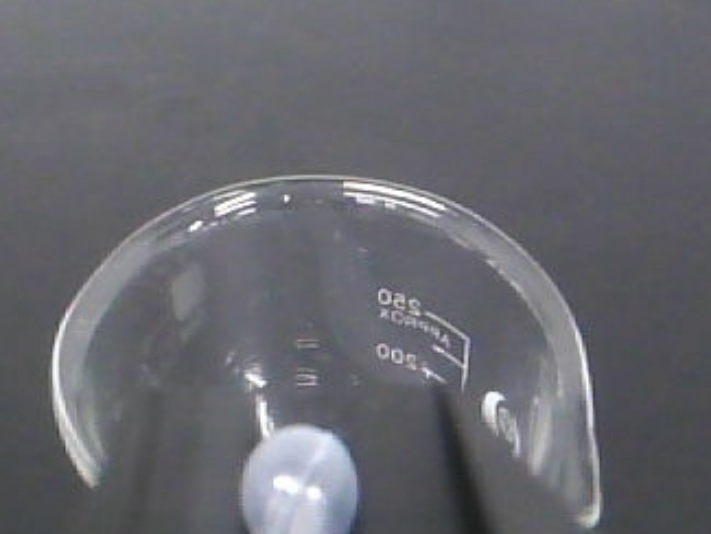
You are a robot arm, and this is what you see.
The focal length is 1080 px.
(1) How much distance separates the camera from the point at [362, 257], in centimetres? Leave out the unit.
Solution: 18.7
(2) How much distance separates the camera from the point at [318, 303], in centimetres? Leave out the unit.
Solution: 19.1
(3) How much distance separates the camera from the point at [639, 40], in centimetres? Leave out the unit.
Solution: 41.6
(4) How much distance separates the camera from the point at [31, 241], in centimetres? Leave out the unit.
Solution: 32.7
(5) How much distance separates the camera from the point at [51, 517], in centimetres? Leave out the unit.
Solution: 25.2
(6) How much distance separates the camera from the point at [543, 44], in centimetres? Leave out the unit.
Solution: 41.5
